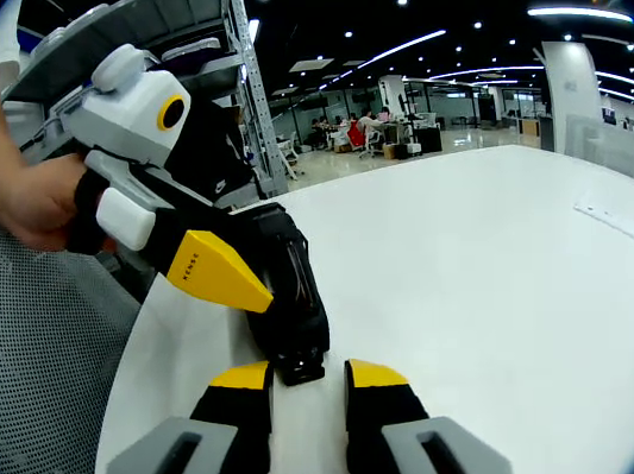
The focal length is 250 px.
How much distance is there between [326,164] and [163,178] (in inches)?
188.02

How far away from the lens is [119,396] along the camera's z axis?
0.119 m

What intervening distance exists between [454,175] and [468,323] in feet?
1.320

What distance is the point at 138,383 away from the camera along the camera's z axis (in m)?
0.133

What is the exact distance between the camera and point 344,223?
0.329m

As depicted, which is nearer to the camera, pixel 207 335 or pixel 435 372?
pixel 435 372

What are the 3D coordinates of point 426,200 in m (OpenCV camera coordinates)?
(0.164, -0.056, 0.349)

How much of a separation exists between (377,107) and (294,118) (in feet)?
6.861

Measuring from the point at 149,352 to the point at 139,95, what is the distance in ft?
0.658

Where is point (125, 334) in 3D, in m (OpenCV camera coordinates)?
(-0.206, 0.104, 0.198)

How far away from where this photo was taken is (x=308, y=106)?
5.644 meters

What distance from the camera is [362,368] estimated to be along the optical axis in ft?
0.306

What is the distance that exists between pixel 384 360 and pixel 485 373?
63mm

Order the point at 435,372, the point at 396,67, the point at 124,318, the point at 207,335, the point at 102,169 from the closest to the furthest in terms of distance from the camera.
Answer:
the point at 102,169 < the point at 435,372 < the point at 207,335 < the point at 124,318 < the point at 396,67

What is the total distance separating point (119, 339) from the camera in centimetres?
18.6

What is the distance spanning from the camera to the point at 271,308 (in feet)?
0.436

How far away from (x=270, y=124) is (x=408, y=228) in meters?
0.796

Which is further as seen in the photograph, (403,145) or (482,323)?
(403,145)

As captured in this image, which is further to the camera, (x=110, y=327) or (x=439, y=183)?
(x=439, y=183)

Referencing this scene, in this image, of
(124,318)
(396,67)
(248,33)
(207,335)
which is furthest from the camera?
(396,67)

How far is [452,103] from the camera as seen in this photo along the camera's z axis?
5.072 m

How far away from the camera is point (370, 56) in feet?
15.129

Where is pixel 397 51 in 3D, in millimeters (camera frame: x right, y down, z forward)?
(1877, -4252, 4375)
